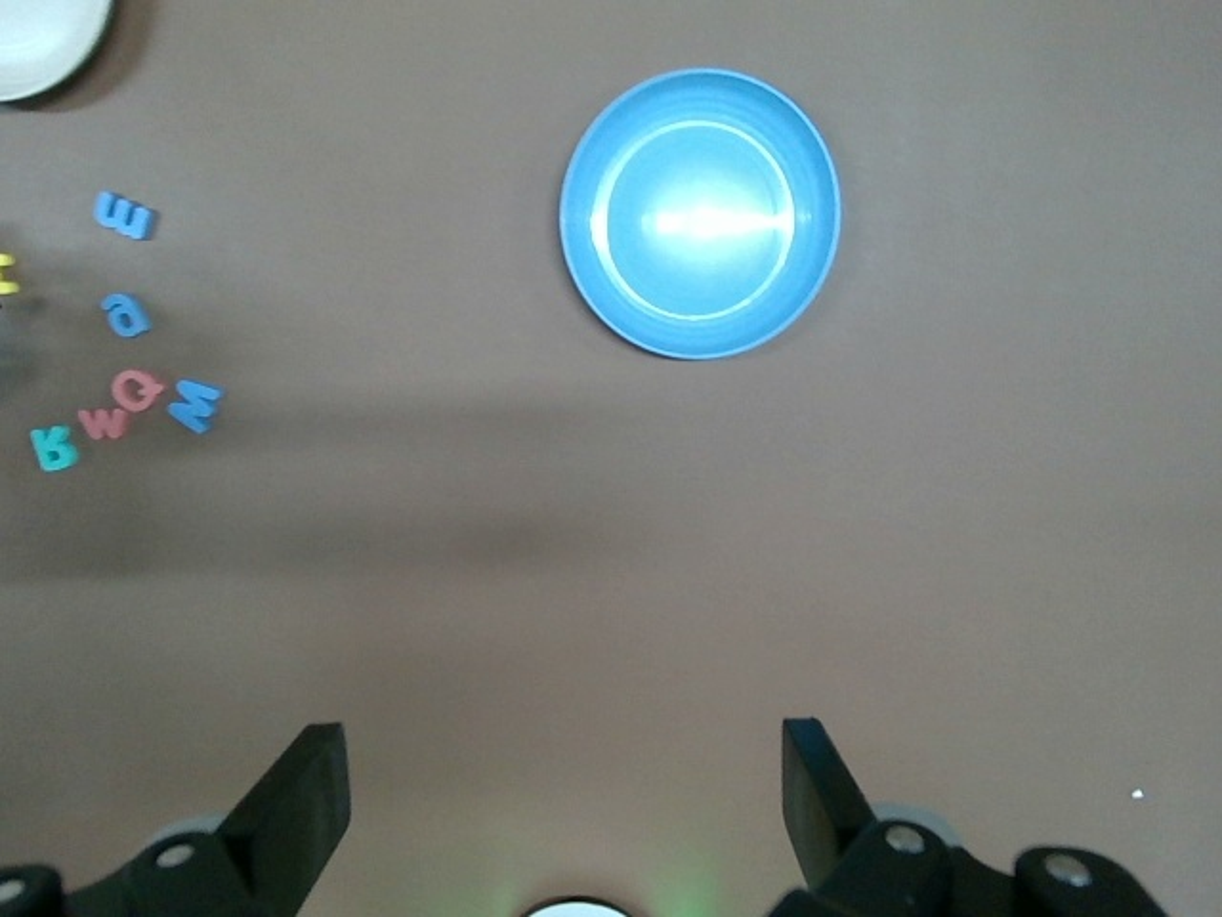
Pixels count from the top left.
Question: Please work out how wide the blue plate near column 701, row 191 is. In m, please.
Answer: 0.198 meters or so.

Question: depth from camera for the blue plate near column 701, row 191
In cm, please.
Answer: The depth is 53.6 centimeters.

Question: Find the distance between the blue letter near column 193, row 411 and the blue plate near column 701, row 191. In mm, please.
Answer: I get 423 millimeters.

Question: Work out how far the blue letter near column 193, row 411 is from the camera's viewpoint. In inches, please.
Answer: About 22.5 inches from the camera.

